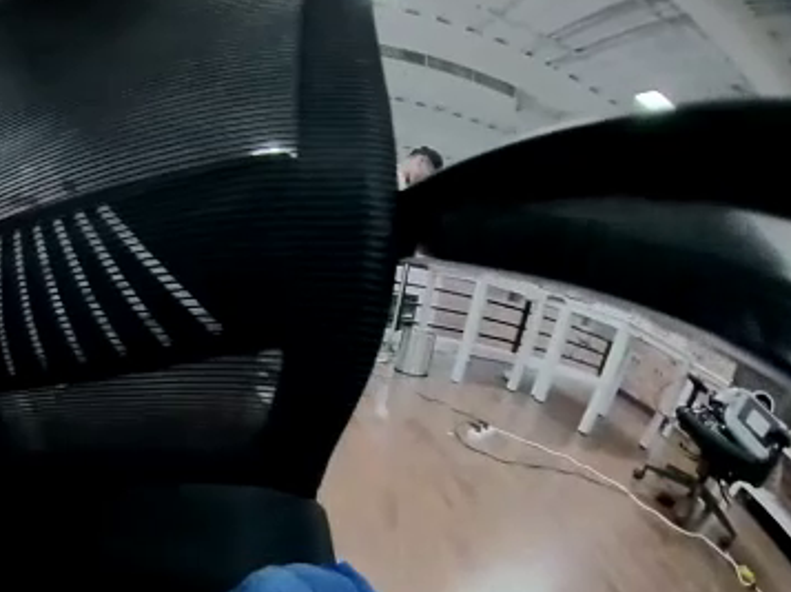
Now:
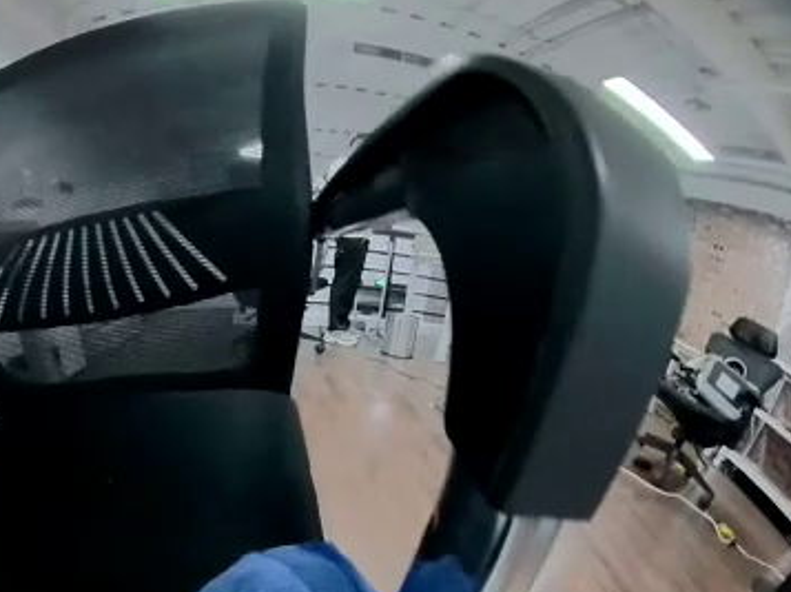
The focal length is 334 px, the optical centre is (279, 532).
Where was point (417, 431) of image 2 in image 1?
[437, 464]
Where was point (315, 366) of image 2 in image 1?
hidden
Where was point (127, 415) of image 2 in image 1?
[86, 527]
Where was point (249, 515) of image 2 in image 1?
out of view
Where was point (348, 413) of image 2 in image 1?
[363, 441]
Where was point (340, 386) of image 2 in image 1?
hidden
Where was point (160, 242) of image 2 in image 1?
[122, 260]
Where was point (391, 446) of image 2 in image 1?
[410, 483]
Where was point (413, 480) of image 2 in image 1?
[435, 526]
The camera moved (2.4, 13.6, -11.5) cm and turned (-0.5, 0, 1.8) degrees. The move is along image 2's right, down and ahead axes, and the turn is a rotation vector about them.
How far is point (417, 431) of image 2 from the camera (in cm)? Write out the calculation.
Match in image 1: (437, 464)
Lens distortion: too large to triangulate
Estimated depth: about 135.1 cm
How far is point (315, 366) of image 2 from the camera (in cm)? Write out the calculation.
Match in image 1: hidden, so can't triangulate
Estimated depth: about 197.5 cm
